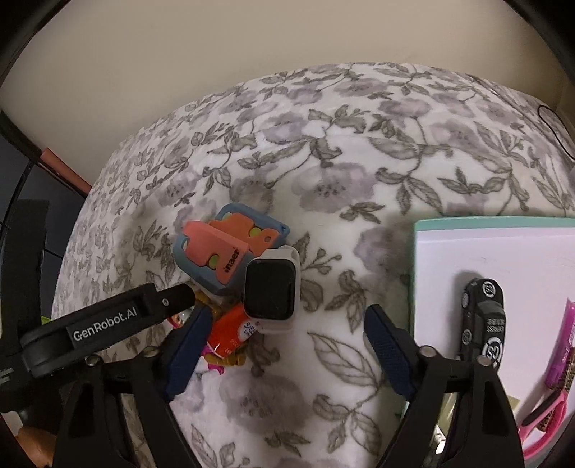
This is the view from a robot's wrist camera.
Q1. Find out if the surface at (442, 269) is farther than 8.6 centimetres from the camera
A1. Yes

Q2. Looking at this photo, what's the depth of the surface at (350, 295)? Use a full sentence.
A2. The camera is separated from the surface at (350, 295) by 15.3 centimetres.

Q3. What depth does the camera see the surface at (357, 113) at? Use a full sentence.
A3. The camera sees the surface at (357, 113) at a depth of 21.7 centimetres.

Q4. Can you tell how far the surface at (294, 309) is from the camera? Use a full sentence.
A4. The z-distance from the camera to the surface at (294, 309) is 12.3 centimetres.

Q5. Who is nearer to the camera, the surface at (296, 395) or the surface at (184, 253)? Use a full sentence.
A5. Of the surface at (296, 395) and the surface at (184, 253), the camera is closer to the surface at (296, 395).

Q6. Give me the depth of the surface at (260, 394). Use a full sentence.
A6. The picture puts the surface at (260, 394) at a depth of 14.4 centimetres.

